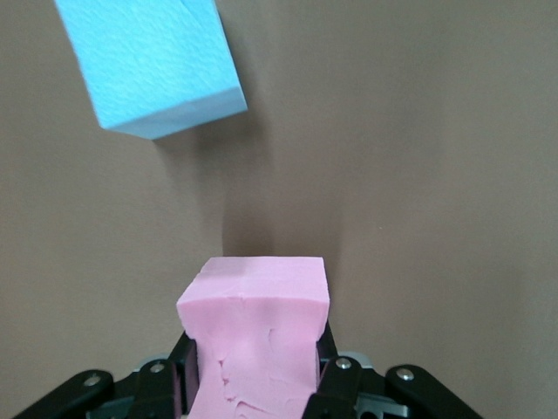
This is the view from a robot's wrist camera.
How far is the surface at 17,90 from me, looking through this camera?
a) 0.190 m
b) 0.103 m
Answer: a
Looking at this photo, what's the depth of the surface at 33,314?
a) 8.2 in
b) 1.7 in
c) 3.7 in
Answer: a
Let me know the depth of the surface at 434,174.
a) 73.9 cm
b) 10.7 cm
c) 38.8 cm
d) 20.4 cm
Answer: d
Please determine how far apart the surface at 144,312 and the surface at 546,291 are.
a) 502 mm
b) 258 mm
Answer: b
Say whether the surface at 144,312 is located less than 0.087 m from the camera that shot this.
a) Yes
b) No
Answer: b
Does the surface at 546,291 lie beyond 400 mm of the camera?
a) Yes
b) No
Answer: b
